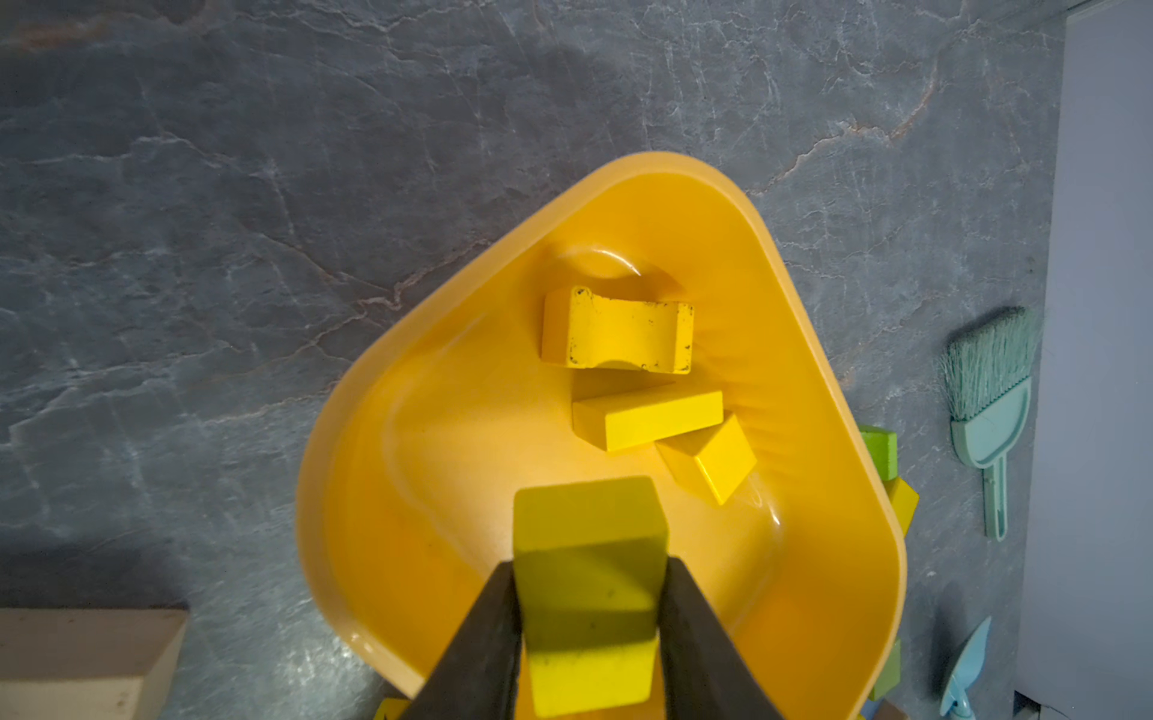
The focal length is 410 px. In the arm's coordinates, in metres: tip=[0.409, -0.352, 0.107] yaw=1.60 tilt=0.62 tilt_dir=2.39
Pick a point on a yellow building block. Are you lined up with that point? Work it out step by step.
Yellow building block: pixel (586, 542)
Where the gripper would land if lowered straight down: (581, 583)
Gap right in the picture ≈ -0.008 m
Gap up in the picture ≈ 0.018 m
Picture right, in the arm's axes = (cos(yaw), sin(yaw)) = (cos(1.60), sin(1.60)) = (-0.029, 1.000)
Picture up, in the arm's axes = (-sin(yaw), cos(yaw)) = (-1.000, -0.029)
Move = gap right × picture right + gap up × picture up = -0.008 × (-0.029, 1.000) + 0.018 × (-1.000, -0.029) = (-0.018, -0.009) m
Goal = tip + move = (0.409, -0.352) + (-0.018, -0.009) = (0.391, -0.361) m
Distance to move = √((-0.018)² + (-0.009)²) = 0.02012 m
Lined up (within 0.02 m)? 0.02012 ≥ 0.02, so no
